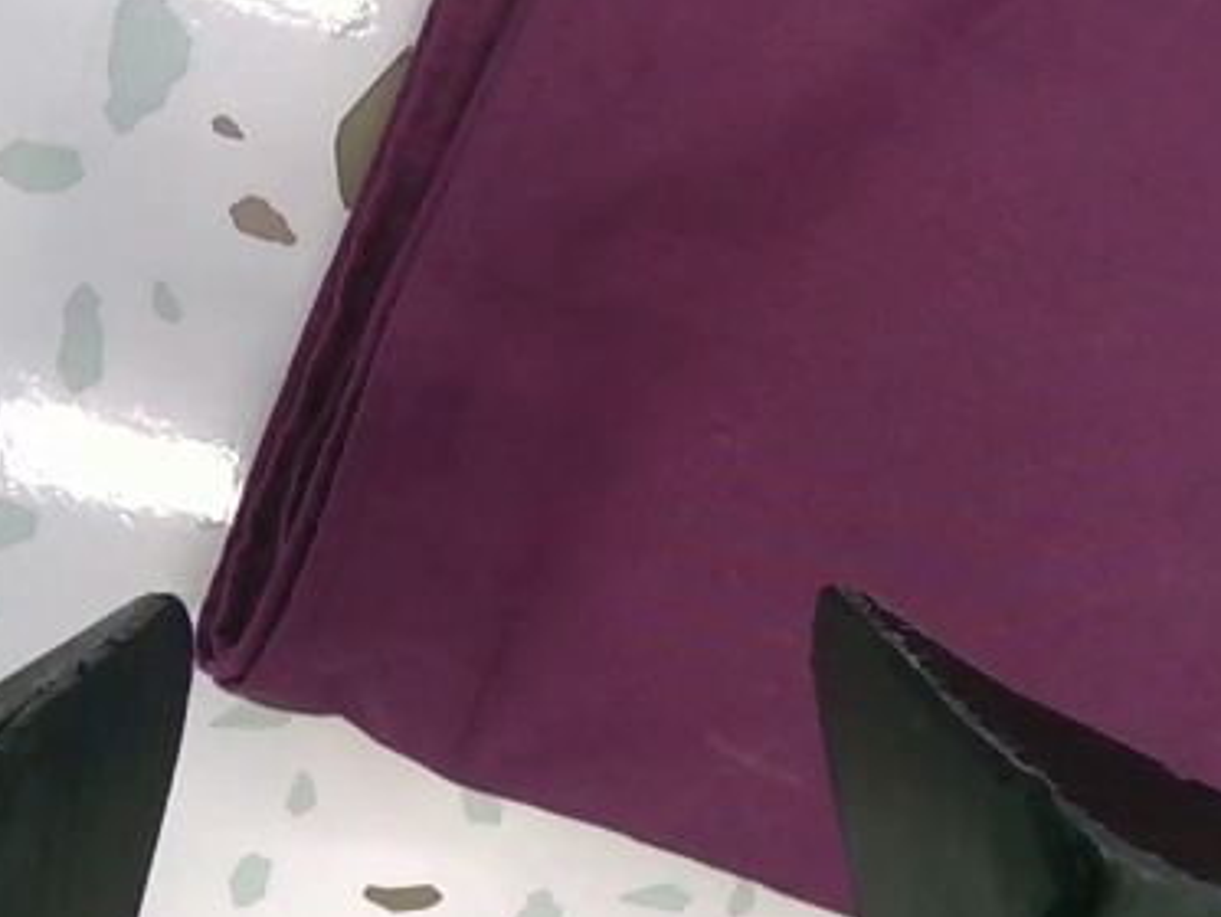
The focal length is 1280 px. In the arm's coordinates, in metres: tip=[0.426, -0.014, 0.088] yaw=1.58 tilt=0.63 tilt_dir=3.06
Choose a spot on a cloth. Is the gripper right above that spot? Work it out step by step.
Cloth: at (986, 165)
Where the gripper would land: (491, 453)
Error right in the image ≈ 0.083 m
Error up in the image ≈ 0.049 m
Image right, in the arm's axes = (cos(yaw), sin(yaw)) = (cos(1.58), sin(1.58)) = (-0.009, 1.000)
Image up, in the arm's axes = (-sin(yaw), cos(yaw)) = (-1.000, -0.009)
Move = error right × image right + error up × image up = 0.083 × (-0.009, 1.000) + 0.049 × (-1.000, -0.009) = (-0.050, 0.083) m
New position = tip + move = (0.426, -0.014) + (-0.050, 0.083) = (0.376, 0.069) m
Distance to move = √((-0.050)² + 0.083²) = 0.097 m
Lined up (within 0.02 m)? 0.097 ≥ 0.02, so no
